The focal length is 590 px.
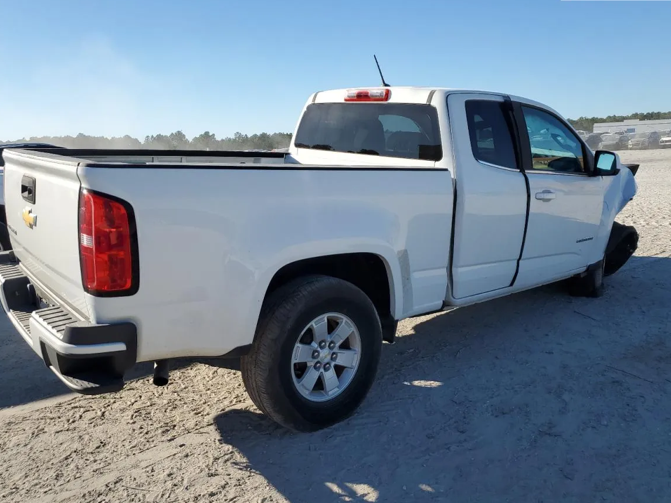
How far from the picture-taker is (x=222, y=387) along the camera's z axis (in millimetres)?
3981

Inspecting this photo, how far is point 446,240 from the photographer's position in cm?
389

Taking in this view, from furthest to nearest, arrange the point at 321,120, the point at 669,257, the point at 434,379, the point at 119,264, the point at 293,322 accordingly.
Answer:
1. the point at 669,257
2. the point at 321,120
3. the point at 434,379
4. the point at 293,322
5. the point at 119,264

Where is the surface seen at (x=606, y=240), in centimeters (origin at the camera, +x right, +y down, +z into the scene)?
(266, -11, 582)

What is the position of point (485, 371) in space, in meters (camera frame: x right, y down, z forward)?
(1.08, 0.86, 4.25)

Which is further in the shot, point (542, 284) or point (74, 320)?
point (542, 284)

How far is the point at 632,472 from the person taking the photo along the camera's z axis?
9.87ft

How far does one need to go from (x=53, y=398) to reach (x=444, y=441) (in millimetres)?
2483

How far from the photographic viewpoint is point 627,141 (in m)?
43.6

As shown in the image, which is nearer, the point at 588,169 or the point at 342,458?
the point at 342,458

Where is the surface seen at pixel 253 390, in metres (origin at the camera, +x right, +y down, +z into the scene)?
(-0.44, 0.75, 3.16)

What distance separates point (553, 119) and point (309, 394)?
3.32m

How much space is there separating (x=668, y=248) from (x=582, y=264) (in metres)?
3.53

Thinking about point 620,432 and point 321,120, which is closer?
point 620,432

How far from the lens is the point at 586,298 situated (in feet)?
19.9

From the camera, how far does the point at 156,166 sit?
2595 mm

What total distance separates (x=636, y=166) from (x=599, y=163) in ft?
4.29

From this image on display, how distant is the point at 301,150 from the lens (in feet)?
17.1

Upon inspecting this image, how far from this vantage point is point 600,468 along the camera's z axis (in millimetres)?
3045

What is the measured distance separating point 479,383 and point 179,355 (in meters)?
2.15

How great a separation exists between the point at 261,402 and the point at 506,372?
1.94 meters

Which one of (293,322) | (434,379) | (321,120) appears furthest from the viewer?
(321,120)

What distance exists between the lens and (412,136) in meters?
4.30
